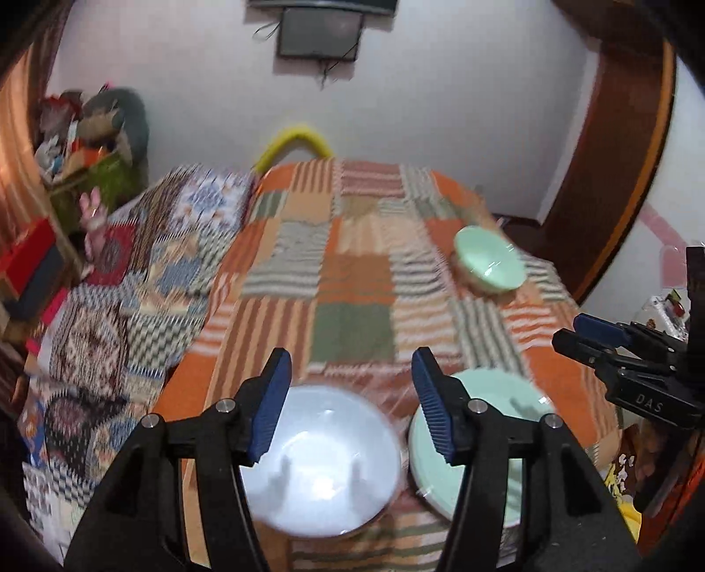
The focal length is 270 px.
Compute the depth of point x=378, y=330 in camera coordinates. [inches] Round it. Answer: Roughly 14 in.
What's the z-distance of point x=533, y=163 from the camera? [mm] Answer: Roughly 1625 mm.
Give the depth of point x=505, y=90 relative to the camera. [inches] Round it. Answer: Roughly 47 in.
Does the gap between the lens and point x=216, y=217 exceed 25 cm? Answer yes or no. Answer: Yes.
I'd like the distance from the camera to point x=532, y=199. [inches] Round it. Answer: Roughly 74 in.
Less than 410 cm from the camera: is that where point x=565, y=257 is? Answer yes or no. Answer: Yes.
